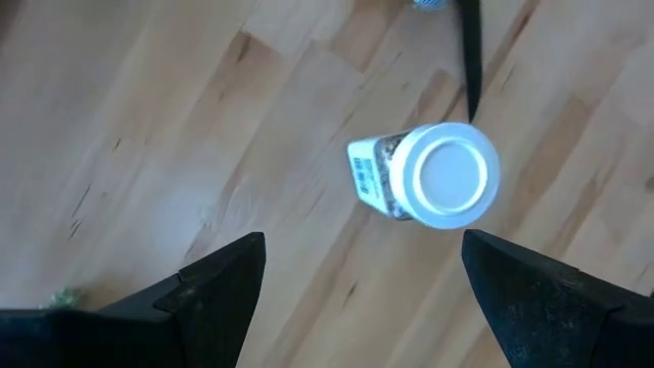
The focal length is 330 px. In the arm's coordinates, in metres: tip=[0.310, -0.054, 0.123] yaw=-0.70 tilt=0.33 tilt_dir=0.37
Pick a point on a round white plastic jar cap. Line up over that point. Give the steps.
Round white plastic jar cap: pixel (444, 170)
Spot straight below the gripper: (315, 202)
Gap right in the picture ≈ 0.041 m
Gap up in the picture ≈ 0.024 m
Picture right, in the arm's axes = (cos(yaw), sin(yaw)) = (cos(-0.70), sin(-0.70)) = (0.765, -0.644)
Picture up, in the arm's axes = (-sin(yaw), cos(yaw)) = (0.644, 0.765)
Move = gap right × picture right + gap up × picture up = 0.041 × (0.765, -0.644) + 0.024 × (0.644, 0.765) = (0.047, -0.008) m
Target = tip + move = (0.310, -0.054) + (0.047, -0.008) = (0.357, -0.062) m
Length of the move = √(0.047² + (-0.008)²) = 0.048 m
Lined up to begin with (within 0.02 m)? 0.048 ≥ 0.02, so no
